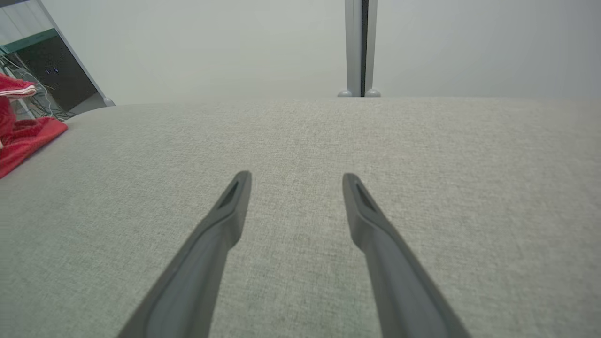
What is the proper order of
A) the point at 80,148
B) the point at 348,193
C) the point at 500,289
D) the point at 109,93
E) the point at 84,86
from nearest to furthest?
the point at 348,193 < the point at 500,289 < the point at 80,148 < the point at 109,93 < the point at 84,86

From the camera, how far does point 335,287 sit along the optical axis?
13.1 centimetres

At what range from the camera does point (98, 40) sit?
73.2 cm

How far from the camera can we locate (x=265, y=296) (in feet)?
0.436

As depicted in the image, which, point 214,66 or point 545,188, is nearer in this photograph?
point 545,188

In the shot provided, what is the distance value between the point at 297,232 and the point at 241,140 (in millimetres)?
145

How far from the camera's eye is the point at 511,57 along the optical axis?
445 millimetres

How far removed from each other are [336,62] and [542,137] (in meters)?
0.448

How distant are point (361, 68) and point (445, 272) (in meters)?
0.537

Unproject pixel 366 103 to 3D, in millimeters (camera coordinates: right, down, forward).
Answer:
(88, -82, 302)

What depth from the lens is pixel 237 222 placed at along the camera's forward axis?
0.083 m

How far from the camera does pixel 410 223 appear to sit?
0.502ft

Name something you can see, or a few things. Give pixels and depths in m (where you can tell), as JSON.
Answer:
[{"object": "garment", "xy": [24, 135]}, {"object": "grey post", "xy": [360, 47], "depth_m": 0.536}]

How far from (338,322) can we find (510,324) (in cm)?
8.4

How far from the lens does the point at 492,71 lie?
472 millimetres

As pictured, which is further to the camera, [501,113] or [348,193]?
[501,113]

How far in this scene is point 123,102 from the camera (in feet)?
2.991

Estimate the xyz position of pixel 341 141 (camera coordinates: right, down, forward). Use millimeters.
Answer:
(43, -26, 234)
